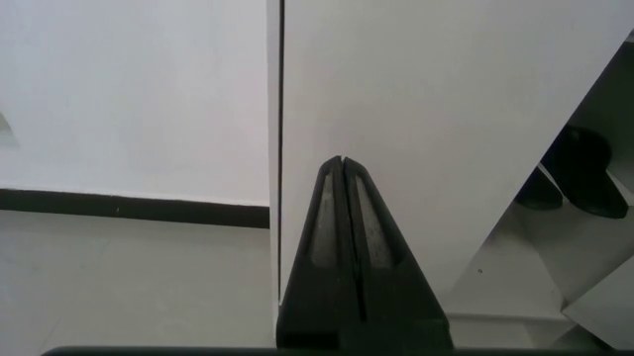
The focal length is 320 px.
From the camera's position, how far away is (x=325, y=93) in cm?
23.9

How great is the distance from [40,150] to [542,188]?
85.0cm

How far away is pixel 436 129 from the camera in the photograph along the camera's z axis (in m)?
0.261

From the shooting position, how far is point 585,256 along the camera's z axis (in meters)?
0.491

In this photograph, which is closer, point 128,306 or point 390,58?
point 390,58

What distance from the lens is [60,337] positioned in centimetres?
55.1

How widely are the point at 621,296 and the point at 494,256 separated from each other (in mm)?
173

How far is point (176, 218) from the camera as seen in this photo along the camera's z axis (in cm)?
72.3

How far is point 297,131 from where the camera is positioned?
0.260 metres

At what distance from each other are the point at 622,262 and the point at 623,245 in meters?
0.023

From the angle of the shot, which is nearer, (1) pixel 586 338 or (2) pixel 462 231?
(2) pixel 462 231

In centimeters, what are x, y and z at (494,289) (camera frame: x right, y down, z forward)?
(30.2, 18.1, 53.8)

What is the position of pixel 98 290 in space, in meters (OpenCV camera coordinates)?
(-0.409, 0.208, 0.615)

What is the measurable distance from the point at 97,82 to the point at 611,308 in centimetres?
85.1

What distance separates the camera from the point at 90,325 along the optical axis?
1.863 ft

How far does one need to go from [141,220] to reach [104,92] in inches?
11.88

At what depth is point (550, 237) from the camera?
0.571 m

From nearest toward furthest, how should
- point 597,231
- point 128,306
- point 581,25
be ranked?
point 581,25
point 597,231
point 128,306

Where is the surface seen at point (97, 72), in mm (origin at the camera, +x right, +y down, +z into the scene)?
(-350, -175, 526)

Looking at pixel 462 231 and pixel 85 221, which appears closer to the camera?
pixel 462 231

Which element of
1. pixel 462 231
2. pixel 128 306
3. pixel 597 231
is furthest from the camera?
pixel 128 306

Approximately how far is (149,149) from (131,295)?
0.909 feet

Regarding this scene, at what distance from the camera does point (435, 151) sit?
27.7 cm
